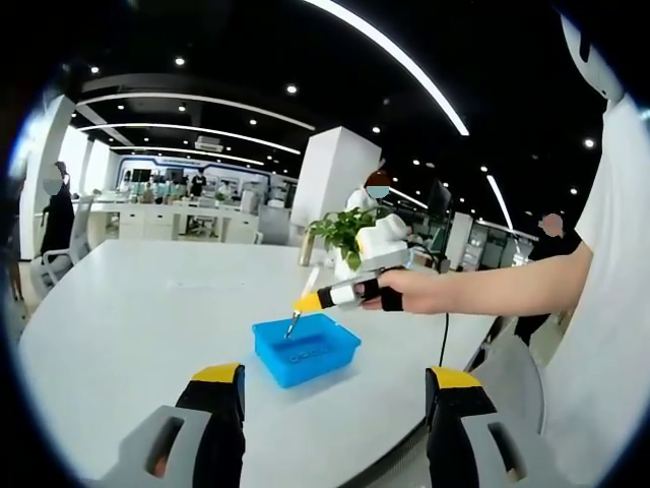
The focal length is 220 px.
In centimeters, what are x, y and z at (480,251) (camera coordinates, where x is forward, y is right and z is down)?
(491.4, 390.3, -35.7)

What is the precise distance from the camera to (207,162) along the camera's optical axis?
14.079 ft

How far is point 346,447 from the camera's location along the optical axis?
7.95 inches

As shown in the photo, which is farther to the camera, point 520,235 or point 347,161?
point 520,235

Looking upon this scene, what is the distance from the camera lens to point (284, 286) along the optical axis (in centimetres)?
70.5

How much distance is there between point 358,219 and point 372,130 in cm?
300.6

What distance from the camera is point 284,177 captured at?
522.7cm

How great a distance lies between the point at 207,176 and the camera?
4.388m

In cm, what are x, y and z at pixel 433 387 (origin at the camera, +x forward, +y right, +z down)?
(8.3, 4.6, 5.9)

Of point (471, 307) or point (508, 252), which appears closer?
point (471, 307)

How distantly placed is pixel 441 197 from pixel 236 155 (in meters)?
5.180

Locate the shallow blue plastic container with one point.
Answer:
(305,351)

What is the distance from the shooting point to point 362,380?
34.6cm

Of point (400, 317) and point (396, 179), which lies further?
point (396, 179)

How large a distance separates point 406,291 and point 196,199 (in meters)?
5.212

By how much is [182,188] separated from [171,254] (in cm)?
486.5

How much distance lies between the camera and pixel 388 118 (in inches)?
99.34

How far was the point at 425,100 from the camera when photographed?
185.6 cm
